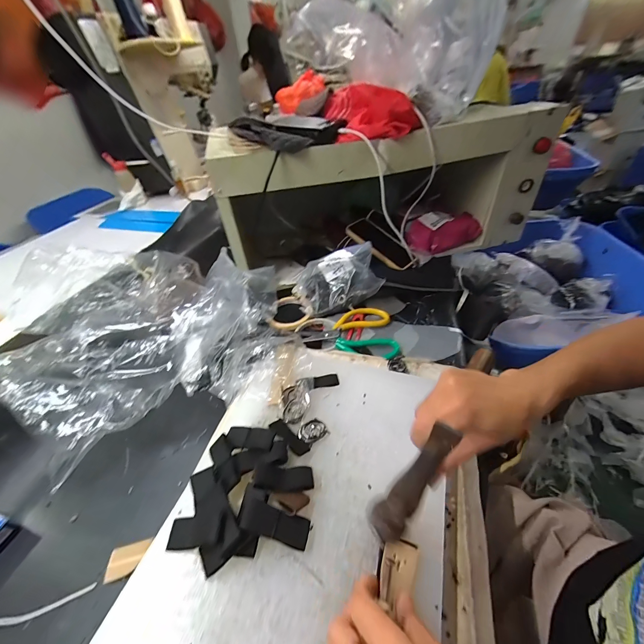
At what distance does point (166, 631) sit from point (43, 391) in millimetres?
314

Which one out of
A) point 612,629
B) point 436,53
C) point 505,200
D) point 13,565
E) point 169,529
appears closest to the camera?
point 612,629

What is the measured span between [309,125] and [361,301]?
33.8 centimetres

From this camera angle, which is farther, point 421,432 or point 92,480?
point 92,480

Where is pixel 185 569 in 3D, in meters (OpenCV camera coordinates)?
(-0.122, 0.220, 0.268)

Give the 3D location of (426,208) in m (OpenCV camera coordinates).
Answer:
(0.265, -0.287, 0.765)

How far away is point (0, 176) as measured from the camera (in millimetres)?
1653

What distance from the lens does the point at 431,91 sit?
540 millimetres

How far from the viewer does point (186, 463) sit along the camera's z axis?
392 mm

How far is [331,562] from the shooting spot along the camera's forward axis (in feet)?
0.87

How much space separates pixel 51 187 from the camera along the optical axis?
6.065ft

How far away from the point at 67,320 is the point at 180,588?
1.542ft

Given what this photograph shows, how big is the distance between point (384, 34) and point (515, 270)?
669 mm

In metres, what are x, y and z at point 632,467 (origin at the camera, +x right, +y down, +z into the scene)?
(0.959, 0.449, 0.934)

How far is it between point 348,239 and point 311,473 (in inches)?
20.00

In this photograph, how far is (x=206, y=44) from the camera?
1133 mm

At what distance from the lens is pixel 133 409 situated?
1.443 feet

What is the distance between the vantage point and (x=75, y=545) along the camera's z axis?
1.084 ft

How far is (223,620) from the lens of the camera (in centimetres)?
24.3

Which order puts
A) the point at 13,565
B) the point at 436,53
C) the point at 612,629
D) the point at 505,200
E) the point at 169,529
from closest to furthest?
1. the point at 612,629
2. the point at 169,529
3. the point at 13,565
4. the point at 436,53
5. the point at 505,200

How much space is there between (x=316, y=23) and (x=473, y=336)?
0.61 meters

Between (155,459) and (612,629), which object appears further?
(155,459)

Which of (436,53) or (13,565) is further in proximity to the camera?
(436,53)
